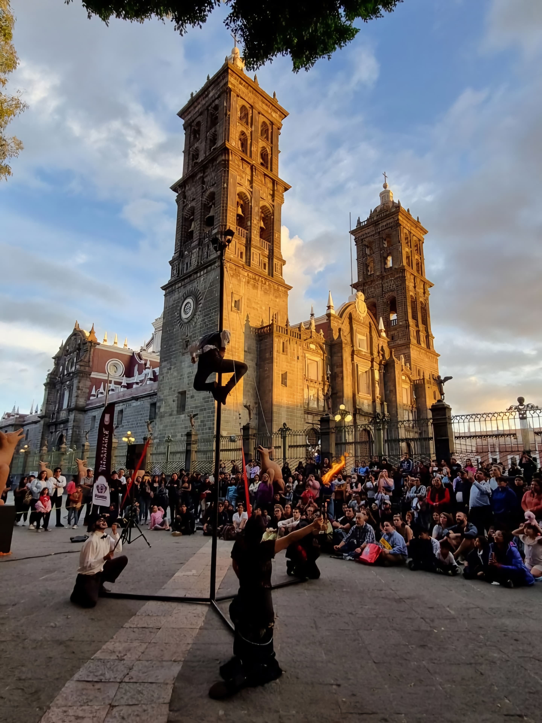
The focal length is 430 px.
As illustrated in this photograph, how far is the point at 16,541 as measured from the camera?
36.9ft

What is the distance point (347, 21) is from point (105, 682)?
841 centimetres

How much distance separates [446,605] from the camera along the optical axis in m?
5.97

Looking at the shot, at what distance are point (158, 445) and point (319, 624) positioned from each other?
2320cm

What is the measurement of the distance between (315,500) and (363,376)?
23983 millimetres

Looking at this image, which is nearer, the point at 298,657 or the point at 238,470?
the point at 298,657

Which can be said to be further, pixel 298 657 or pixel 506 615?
pixel 506 615

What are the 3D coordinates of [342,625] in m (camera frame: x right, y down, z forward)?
(0.85, 3.11, 5.11)

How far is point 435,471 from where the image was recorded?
40.2ft

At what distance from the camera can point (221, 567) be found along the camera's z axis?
8258 mm

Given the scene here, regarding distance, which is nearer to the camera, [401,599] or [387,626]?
[387,626]

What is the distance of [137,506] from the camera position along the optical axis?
43.9ft

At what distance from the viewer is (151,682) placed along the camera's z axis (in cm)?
365

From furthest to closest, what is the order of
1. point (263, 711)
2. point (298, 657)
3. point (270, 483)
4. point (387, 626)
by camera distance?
point (270, 483) > point (387, 626) > point (298, 657) > point (263, 711)

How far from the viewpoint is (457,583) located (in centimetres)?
729

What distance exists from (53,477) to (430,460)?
13.2 meters

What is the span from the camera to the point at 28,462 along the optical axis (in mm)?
44219

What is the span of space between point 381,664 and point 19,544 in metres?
10.0

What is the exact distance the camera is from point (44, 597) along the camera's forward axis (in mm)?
6086

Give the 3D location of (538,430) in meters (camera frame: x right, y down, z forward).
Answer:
(9.87, 2.55, 16.03)

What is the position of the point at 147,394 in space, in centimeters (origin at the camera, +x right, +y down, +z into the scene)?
(-1020, 277, 3597)

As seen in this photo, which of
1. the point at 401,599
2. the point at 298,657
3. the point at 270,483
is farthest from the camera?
the point at 270,483

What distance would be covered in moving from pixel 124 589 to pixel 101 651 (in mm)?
2483
